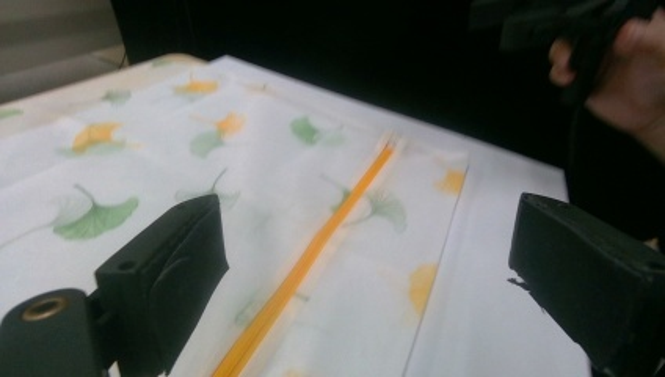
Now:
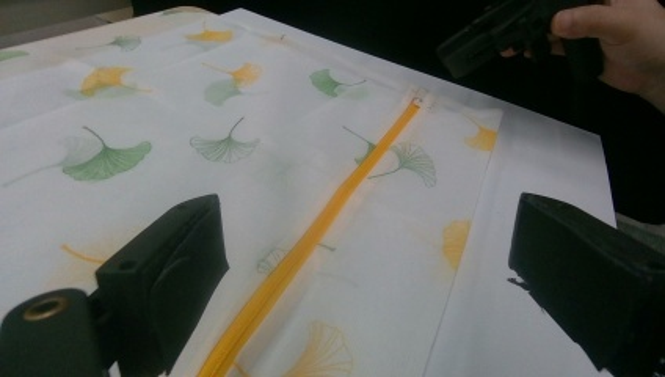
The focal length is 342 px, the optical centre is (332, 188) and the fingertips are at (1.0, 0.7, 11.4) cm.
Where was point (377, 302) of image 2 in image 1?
[347, 349]
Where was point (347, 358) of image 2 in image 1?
out of view
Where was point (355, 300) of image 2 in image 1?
[327, 349]
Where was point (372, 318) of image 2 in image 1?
[343, 365]
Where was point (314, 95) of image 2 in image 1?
[294, 143]
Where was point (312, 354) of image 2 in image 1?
out of view
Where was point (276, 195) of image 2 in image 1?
[256, 247]
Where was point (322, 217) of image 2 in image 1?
[298, 267]
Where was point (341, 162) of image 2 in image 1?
[317, 211]
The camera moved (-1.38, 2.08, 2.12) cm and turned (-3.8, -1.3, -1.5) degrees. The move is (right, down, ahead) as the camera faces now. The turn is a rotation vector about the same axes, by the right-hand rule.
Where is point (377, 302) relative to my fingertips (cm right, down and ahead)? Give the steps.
In image 1: (347, 349)
Lens distortion: small
Without the rotation = (347, 349) rotated by (3.8, 1.3, 1.5) degrees = (350, 323)
Shift in x = 350 − 377 = -27 px
Pixels from centre = 350 − 332 = 18 px
Depth = (focal length × move right − pixels from centre × move ahead) / shift = (342 × (-1.38) − 18 × 2.12) / (-27) = (-471.96 − 38.16) / (-27) = -510.12 / (-27) = 18.9 cm
Right of the camera = (x − centre x) × depth / focal length = (377 − 332) × 18.9 / 342 = 2.5 cm
Down from the camera = (y − centre y) × depth / focal length = (302 − 188) × 18.9 / 342 = 6.3 cm
Offset = (right, down, depth) − fingertips = (2.5, 6.3, 18.9) − (1.0, 0.7, 11.4) = (1.5, 5.6, 7.5) cm
Would closing now pinch that exact spot? no
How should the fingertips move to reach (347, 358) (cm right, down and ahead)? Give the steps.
In image 1: out of view, so can't triangulate
Depth ≈ 16.8 cm
Right of the camera = (x − centre x) × depth / focal length = (347 − 332) × 16.8 / 342 = 0.7 cm
Down from the camera = (y − centre y) × depth / focal length = (358 − 188) × 16.8 / 342 = 8.4 cm
Offset = (right, down, depth) − fingertips = (0.7, 8.4, 16.8) − (1.0, 0.7, 11.4) = (-0.3, 7.7, 5.4) cm
Would closing now pinch that exact spot? no
